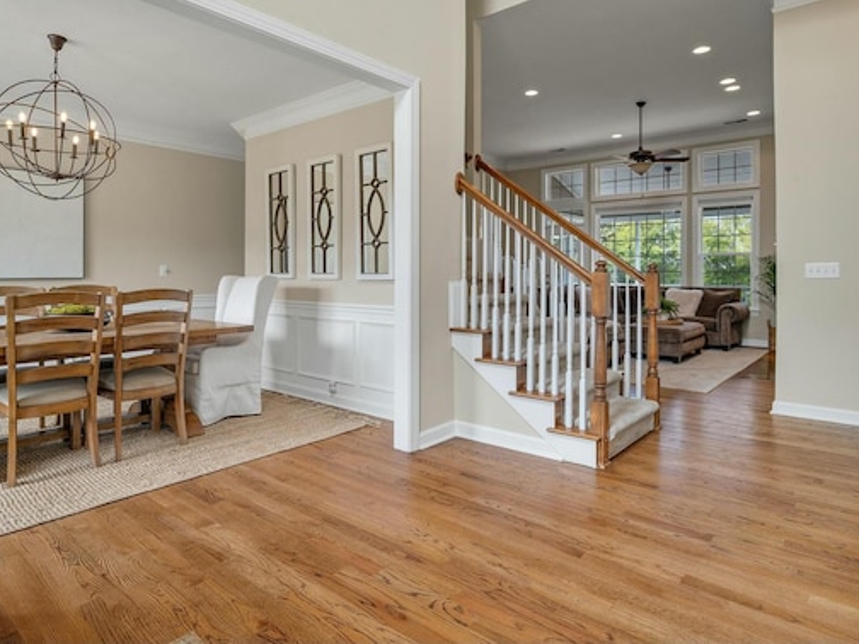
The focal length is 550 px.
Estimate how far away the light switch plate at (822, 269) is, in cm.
383.6
